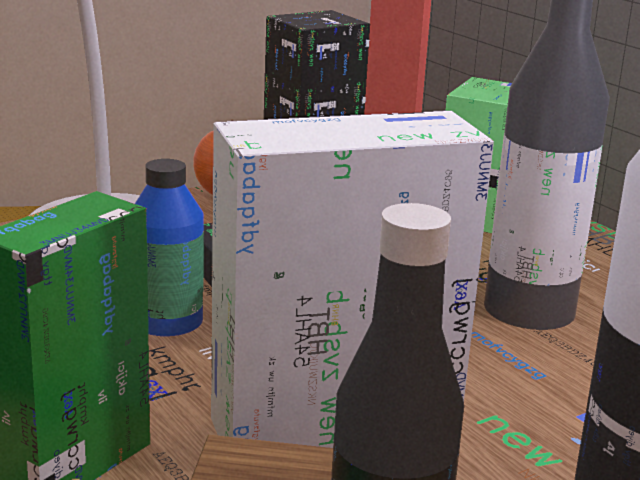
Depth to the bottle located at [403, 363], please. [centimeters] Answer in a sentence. It's about 48.5 centimetres away.
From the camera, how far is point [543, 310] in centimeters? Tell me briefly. Around 87.7 centimetres.
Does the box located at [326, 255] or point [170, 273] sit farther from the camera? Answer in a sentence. Point [170, 273] lies farther out.
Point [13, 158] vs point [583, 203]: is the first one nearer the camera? No
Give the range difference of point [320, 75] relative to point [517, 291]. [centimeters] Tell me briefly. by 13.3 centimetres
